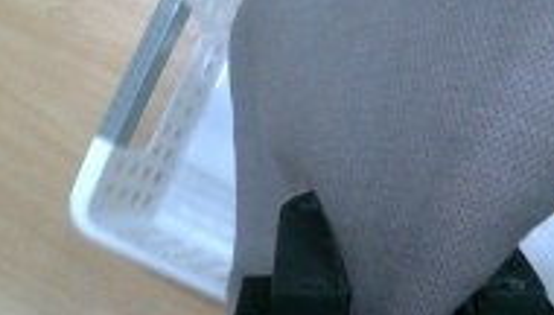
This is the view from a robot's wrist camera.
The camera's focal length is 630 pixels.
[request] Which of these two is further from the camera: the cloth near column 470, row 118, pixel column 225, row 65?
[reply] That's pixel column 225, row 65.
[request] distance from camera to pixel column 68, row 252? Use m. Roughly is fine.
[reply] That's 0.40 meters.
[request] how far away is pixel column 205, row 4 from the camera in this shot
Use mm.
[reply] It's about 350 millimeters away.
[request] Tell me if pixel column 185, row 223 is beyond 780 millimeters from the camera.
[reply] No
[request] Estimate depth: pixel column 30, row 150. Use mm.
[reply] Roughly 413 millimeters from the viewpoint.
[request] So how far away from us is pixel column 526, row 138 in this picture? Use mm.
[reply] About 67 millimeters.
